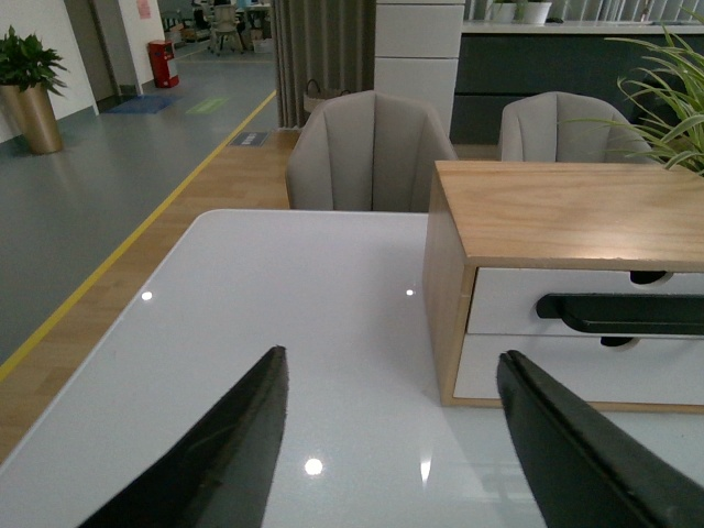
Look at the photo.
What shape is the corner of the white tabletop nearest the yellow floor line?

Rounded

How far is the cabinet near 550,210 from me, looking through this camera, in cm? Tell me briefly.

In camera coordinates, the cabinet near 550,210 has a depth of 48.4 centimetres.

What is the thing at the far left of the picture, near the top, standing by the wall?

It's a leafy green plant in a tall, shiny metallic-looking pot.

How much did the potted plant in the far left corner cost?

Can't tell from the photo.

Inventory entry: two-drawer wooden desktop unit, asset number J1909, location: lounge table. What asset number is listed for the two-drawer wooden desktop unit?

J1909

